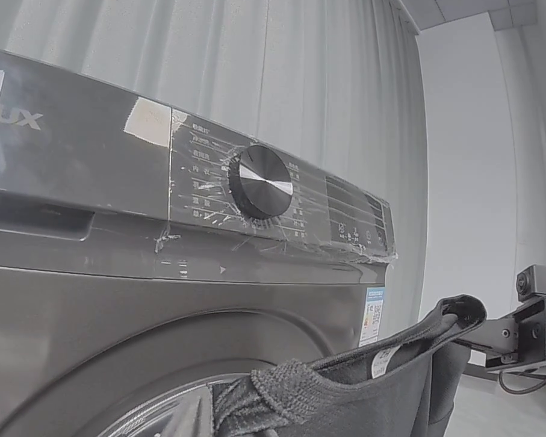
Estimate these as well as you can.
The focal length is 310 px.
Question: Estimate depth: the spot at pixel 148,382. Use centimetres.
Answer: around 19.9 cm

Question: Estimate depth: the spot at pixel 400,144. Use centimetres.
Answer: around 207.9 cm

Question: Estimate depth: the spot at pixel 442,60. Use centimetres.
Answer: around 257.0 cm

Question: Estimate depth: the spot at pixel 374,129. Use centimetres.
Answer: around 176.3 cm

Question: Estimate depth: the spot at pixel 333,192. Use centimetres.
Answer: around 34.9 cm

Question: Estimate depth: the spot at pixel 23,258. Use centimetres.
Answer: around 13.1 cm

